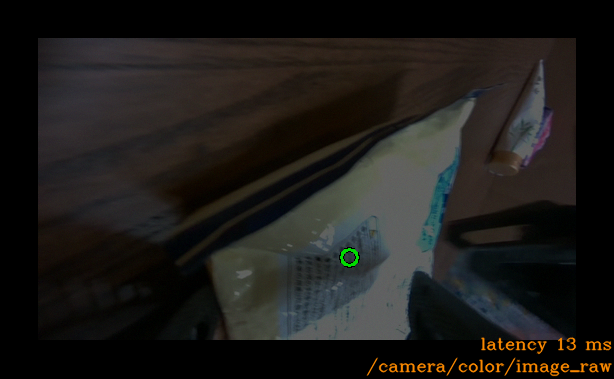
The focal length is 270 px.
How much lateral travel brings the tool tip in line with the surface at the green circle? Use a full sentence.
The left/right displacement of the surface at the green circle relative to the tool tip is 1.7 cm to the right.

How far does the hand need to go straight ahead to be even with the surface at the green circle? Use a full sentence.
The along-axis distance from the fingertips to the surface at the green circle works out to 0.8 cm.

